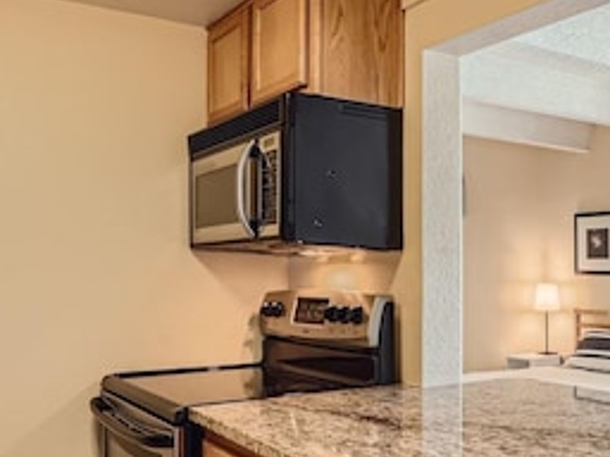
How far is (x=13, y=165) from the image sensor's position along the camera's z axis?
7.93 feet

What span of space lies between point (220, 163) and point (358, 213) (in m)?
0.51

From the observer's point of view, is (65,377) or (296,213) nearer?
(296,213)

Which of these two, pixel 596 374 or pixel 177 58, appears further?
pixel 596 374

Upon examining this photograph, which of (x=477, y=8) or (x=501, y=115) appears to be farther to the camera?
(x=501, y=115)

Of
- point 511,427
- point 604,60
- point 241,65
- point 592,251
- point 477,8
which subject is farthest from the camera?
point 592,251

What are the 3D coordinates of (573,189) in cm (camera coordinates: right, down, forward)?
(211, -31, 559)

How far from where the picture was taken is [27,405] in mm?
2384

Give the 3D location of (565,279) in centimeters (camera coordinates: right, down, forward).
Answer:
(207, 40, 560)

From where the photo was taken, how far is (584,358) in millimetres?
4791

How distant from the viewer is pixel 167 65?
264 centimetres

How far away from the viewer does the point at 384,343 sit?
2.12 metres

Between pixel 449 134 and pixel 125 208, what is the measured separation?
3.60 ft

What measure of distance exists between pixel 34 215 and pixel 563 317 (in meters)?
4.30

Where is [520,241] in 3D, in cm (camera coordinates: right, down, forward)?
(171, 10, 568)

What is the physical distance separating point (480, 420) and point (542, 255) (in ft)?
14.5

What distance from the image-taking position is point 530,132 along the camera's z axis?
16.5 ft

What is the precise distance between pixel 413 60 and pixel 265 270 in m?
1.01

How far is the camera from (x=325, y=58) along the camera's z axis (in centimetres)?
206

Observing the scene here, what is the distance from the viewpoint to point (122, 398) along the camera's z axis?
2.22m

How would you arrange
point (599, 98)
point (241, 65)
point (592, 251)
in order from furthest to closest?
1. point (592, 251)
2. point (599, 98)
3. point (241, 65)

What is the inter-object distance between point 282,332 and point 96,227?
2.22 ft

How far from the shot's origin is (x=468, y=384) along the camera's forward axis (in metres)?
2.13
